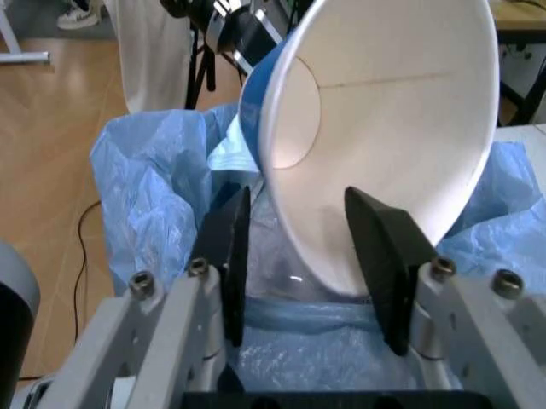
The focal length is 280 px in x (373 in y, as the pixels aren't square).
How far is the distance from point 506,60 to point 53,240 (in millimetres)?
3220

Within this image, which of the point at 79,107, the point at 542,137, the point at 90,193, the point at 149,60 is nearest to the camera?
the point at 542,137

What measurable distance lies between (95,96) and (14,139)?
1.457 feet

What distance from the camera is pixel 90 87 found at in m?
1.757

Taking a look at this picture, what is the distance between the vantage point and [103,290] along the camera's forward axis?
1084 millimetres

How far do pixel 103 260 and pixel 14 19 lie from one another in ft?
6.562

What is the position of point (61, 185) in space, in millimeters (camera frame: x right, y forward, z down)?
(-1014, 1335, -77)

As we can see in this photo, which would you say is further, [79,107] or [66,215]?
[79,107]

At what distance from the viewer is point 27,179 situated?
1.337 metres

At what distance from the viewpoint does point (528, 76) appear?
82.49 inches

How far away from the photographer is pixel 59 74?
5.914ft

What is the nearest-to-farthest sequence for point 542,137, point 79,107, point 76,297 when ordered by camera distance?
point 542,137 → point 76,297 → point 79,107

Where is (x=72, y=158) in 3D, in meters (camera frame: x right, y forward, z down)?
(-1.030, 1.427, -0.186)

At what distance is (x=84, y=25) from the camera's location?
7.060 ft

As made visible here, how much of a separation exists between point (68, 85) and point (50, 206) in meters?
0.808

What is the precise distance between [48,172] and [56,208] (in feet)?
0.688

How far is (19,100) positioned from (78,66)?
0.386 meters

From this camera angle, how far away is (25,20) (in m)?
2.103

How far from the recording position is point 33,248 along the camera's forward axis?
3.783 ft

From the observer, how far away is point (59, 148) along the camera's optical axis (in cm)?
146.0

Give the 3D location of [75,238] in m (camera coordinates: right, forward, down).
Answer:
(-0.844, 1.190, 0.104)

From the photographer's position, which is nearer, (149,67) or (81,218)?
(149,67)

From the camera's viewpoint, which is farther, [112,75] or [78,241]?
[112,75]
